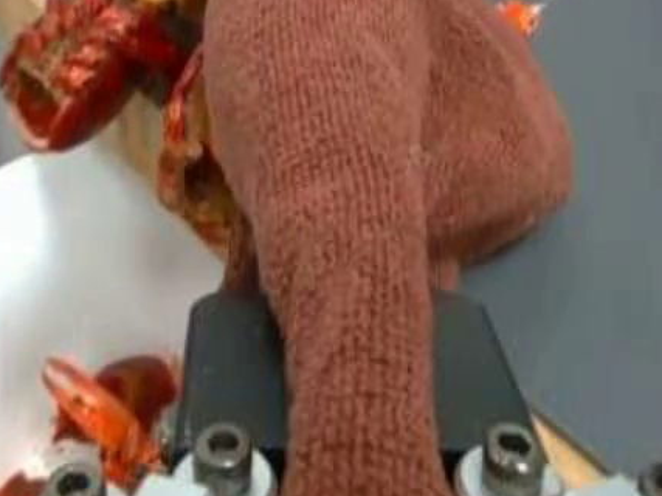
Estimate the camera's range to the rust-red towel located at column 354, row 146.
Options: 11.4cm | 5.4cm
11.4cm
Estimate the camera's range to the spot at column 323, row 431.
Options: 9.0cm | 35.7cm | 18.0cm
9.0cm
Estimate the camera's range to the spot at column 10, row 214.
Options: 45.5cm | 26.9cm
26.9cm
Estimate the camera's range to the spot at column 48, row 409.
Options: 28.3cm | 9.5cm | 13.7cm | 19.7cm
28.3cm
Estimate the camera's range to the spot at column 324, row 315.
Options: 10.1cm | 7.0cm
10.1cm
